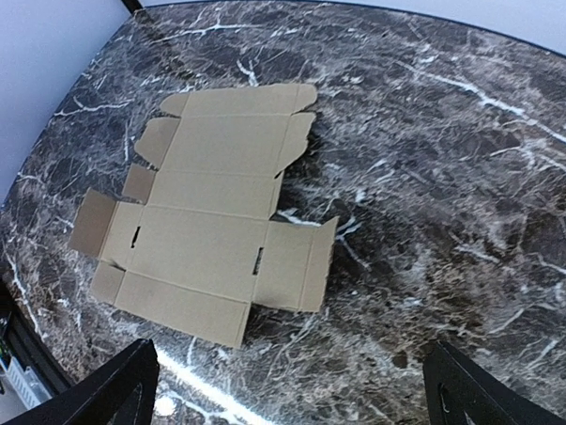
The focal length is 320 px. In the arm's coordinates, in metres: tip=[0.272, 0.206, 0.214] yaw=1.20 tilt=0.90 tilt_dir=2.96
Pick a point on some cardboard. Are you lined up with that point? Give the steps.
Cardboard: pixel (189, 256)
Where the gripper would land, going straight down: (345, 345)
Error right in the picture ≈ -0.172 m
Error up in the picture ≈ 0.097 m
Picture right, in the arm's axes = (cos(yaw), sin(yaw)) = (cos(1.20), sin(1.20)) = (0.362, 0.932)
Picture up, in the arm's axes = (-sin(yaw), cos(yaw)) = (-0.932, 0.362)
Move = error right × picture right + error up × picture up = -0.172 × (0.362, 0.932) + 0.097 × (-0.932, 0.362) = (-0.153, -0.125) m
Goal = tip + move = (0.272, 0.206) + (-0.153, -0.125) = (0.119, 0.081) m
Length of the move = √((-0.153)² + (-0.125)²) = 0.198 m
Lined up (within 0.02 m)? 0.198 ≥ 0.02, so no
